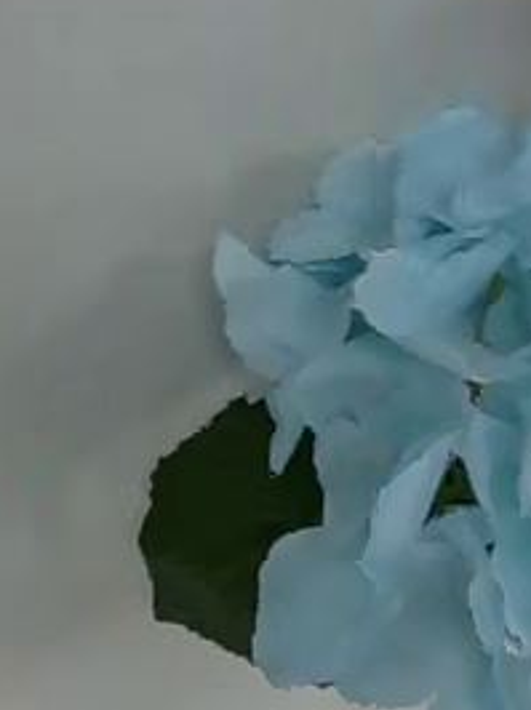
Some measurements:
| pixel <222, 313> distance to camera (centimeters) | 27.2 |
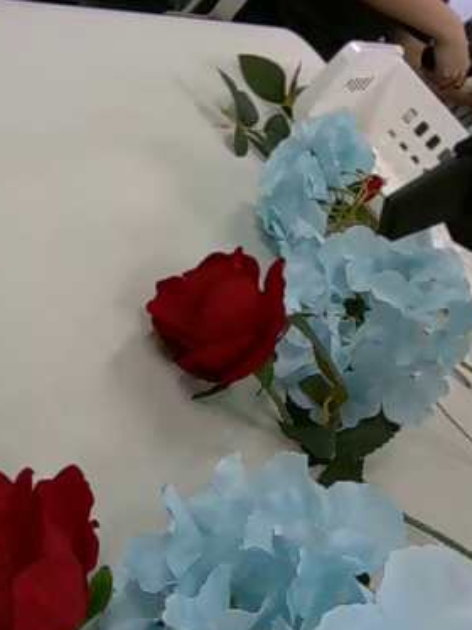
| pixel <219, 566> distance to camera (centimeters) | 22.4 |
